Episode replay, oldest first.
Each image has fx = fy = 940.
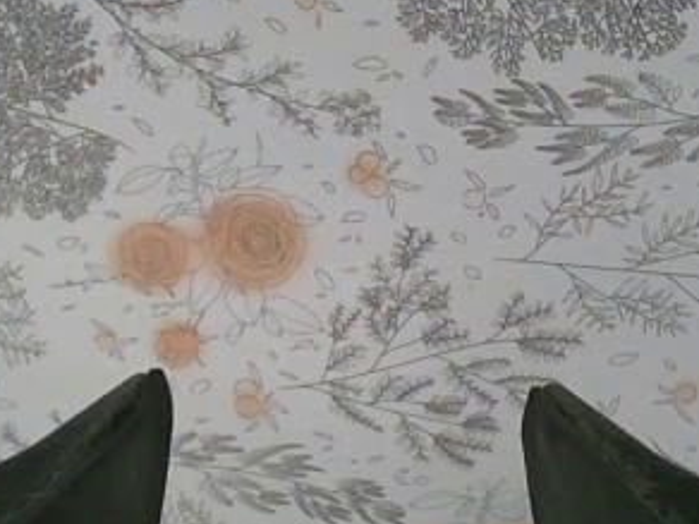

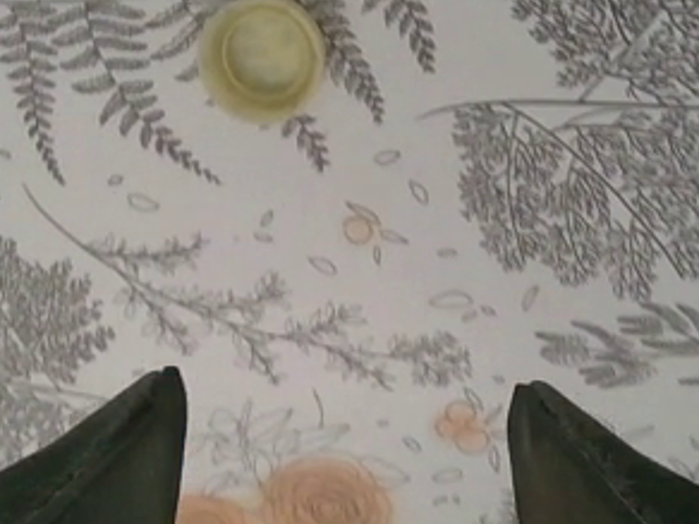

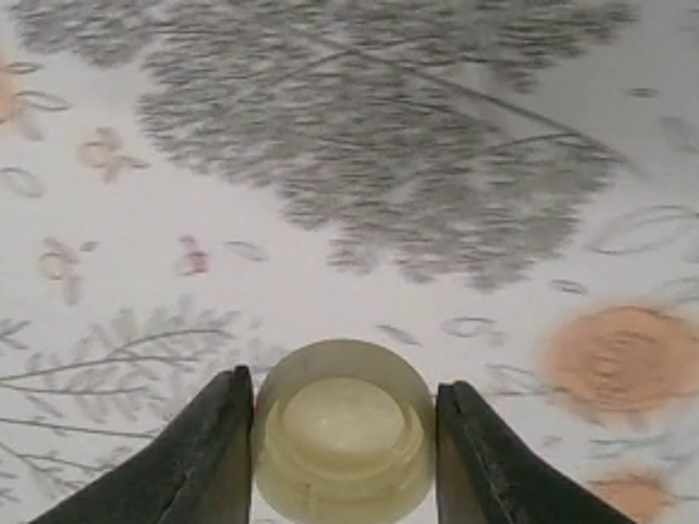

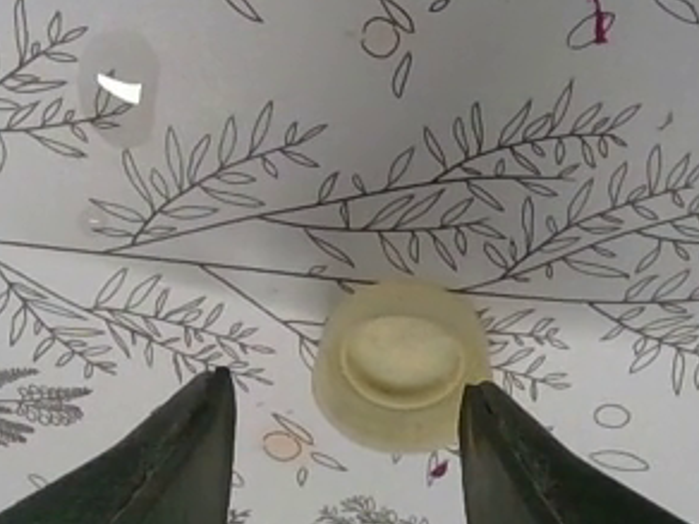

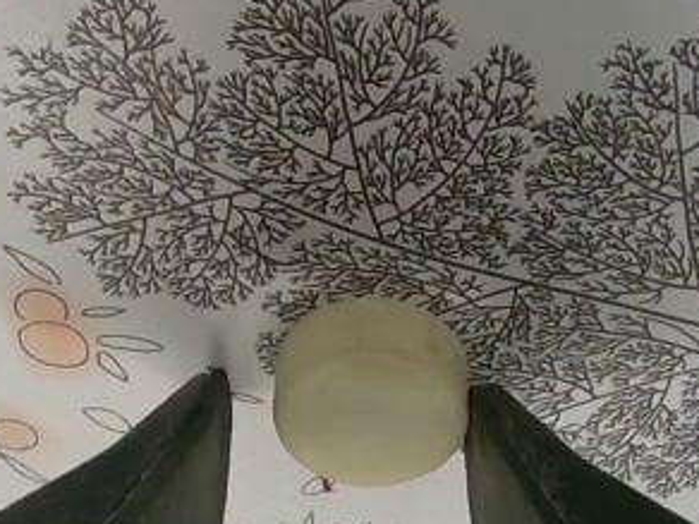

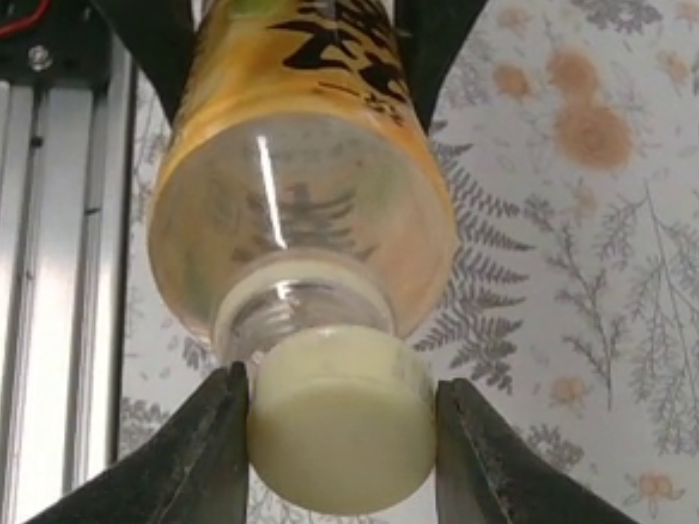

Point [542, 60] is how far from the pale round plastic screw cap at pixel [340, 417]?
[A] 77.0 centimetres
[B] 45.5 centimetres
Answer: B
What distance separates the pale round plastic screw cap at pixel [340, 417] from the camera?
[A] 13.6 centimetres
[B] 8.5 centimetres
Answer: A
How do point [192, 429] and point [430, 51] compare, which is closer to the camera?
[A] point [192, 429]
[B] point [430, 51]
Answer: A
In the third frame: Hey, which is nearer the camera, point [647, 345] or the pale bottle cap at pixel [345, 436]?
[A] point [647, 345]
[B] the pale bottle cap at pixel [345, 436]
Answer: B
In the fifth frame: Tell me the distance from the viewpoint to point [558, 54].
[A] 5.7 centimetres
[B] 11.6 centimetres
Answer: B
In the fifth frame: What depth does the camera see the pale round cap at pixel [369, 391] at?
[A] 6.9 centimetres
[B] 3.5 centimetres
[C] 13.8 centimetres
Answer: C
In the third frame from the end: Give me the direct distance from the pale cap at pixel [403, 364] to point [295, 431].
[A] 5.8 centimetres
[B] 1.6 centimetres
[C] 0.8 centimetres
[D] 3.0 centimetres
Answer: D
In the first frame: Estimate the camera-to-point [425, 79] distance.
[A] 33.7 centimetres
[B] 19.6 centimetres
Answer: A
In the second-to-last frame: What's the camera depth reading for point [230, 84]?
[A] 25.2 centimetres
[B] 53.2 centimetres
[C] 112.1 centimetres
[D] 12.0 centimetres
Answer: D
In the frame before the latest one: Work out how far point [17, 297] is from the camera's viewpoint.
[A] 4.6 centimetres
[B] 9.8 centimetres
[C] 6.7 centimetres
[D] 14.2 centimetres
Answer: D
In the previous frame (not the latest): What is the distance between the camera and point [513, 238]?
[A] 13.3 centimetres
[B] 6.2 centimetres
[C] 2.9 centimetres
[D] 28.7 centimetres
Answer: A
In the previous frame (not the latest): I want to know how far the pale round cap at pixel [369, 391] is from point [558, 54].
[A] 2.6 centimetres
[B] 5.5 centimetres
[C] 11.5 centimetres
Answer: B
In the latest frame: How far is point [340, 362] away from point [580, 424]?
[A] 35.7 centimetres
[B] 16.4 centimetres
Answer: A
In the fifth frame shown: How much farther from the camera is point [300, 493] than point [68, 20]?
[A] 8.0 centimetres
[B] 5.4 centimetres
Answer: B
